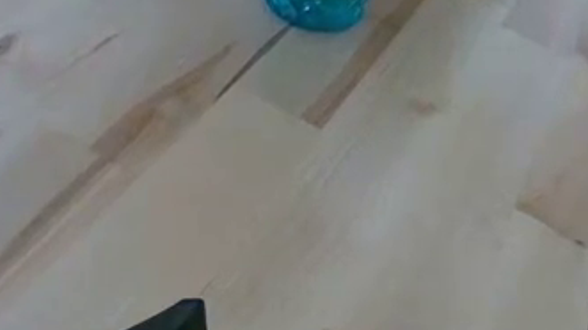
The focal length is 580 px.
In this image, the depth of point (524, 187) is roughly 10 in.
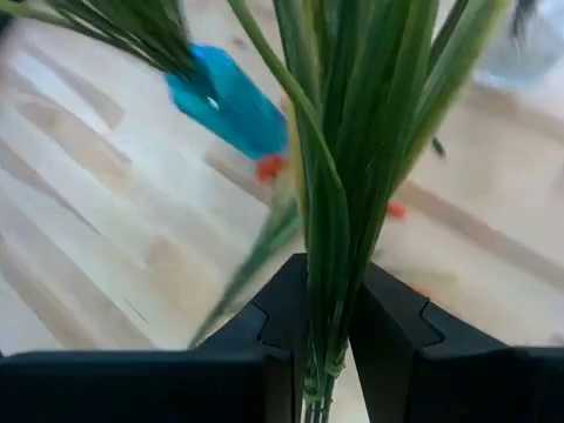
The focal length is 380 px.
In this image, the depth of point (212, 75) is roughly 10 in.
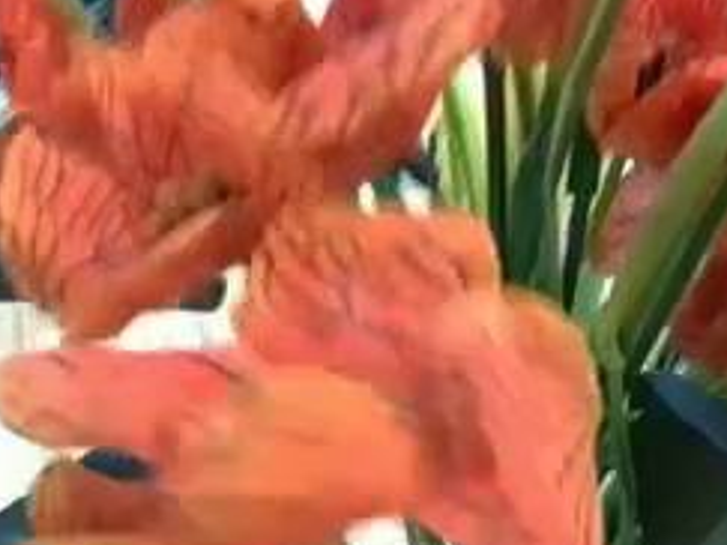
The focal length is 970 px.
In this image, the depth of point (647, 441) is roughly 4 in.
